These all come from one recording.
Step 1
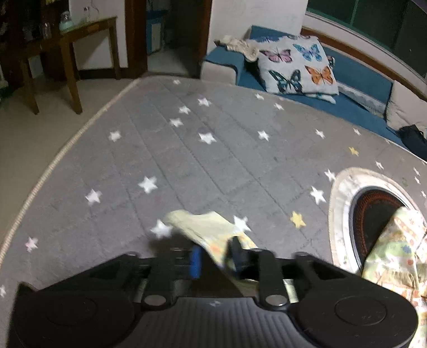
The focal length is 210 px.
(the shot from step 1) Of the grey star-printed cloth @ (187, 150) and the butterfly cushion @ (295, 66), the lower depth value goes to the grey star-printed cloth.
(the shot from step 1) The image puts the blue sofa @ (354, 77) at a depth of 137.0 centimeters.
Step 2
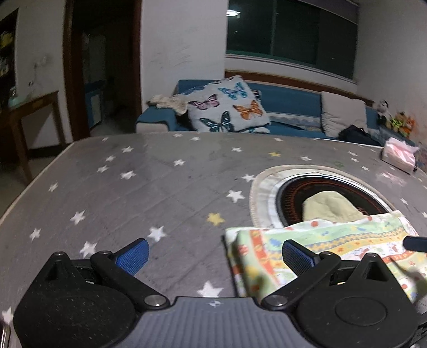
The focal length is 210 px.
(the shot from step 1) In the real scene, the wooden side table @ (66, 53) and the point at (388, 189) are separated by 200.3 centimeters, point to point.
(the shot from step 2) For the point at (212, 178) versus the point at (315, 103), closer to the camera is the point at (212, 178).
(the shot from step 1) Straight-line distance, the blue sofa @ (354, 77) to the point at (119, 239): 200.9 centimeters.
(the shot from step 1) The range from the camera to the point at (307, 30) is 147.2 centimeters.
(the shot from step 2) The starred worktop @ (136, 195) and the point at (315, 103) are 204.5 centimeters apart.
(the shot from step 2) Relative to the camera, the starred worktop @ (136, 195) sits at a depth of 30.4 centimeters.
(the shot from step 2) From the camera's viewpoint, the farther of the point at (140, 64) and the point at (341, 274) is the point at (140, 64).
